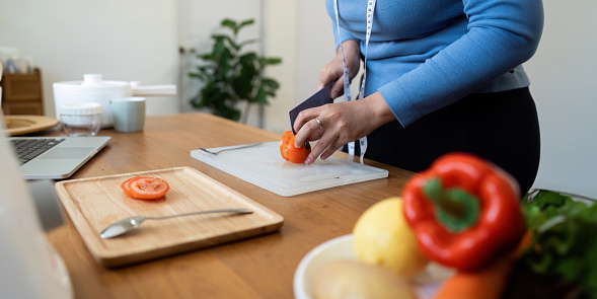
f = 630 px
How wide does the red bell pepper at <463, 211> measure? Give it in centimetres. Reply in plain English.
The red bell pepper at <463, 211> is approximately 8.5 cm in width.

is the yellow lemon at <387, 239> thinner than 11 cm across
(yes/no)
Yes

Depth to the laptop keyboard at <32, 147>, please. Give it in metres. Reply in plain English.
In this image, the depth of the laptop keyboard at <32, 147> is roughly 1.076 m.

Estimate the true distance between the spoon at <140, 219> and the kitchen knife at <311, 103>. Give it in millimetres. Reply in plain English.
The kitchen knife at <311, 103> lies at a distance from the spoon at <140, 219> of about 498 mm.

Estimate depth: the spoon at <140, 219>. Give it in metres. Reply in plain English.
The spoon at <140, 219> has a depth from the camera of 0.683 m.

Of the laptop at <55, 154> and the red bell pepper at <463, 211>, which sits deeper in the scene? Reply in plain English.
For the laptop at <55, 154> versus the red bell pepper at <463, 211>, the deeper object is the laptop.

